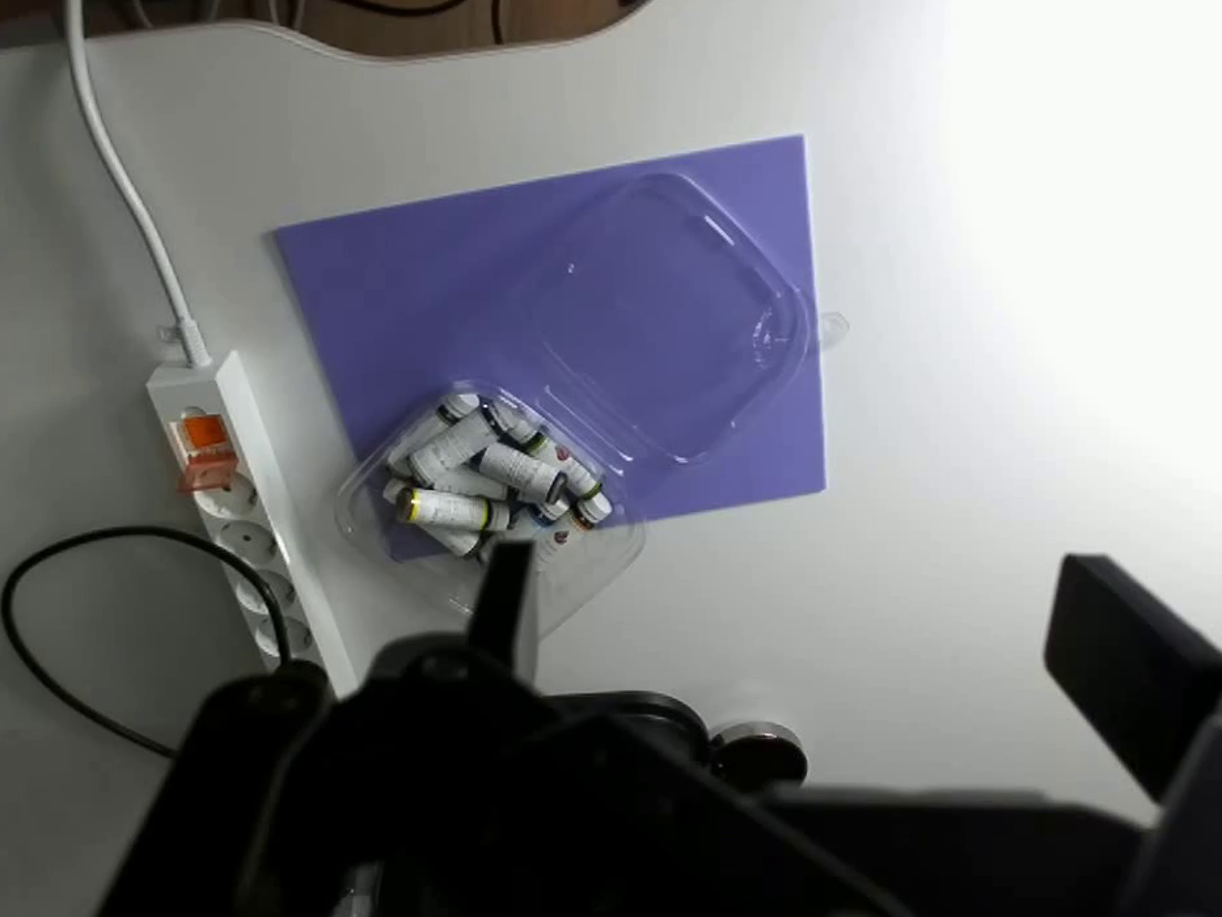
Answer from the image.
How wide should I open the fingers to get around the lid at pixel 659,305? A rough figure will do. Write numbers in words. One hundred eighty-two millimetres
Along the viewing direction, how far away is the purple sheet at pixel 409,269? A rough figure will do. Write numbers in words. Six hundred eight millimetres
